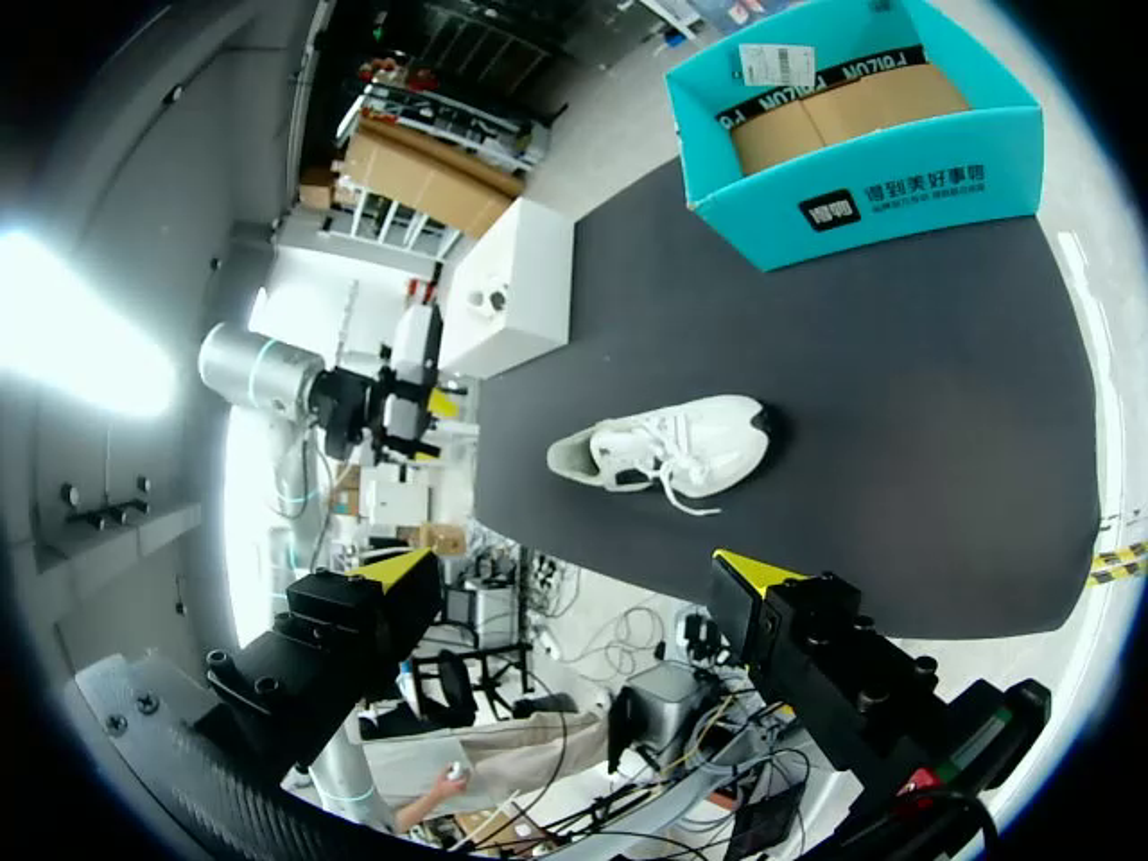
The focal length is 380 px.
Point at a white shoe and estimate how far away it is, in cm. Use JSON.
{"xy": [695, 447], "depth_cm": 38.8}
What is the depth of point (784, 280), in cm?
38.1
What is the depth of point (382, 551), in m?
3.93
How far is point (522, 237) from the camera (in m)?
0.68
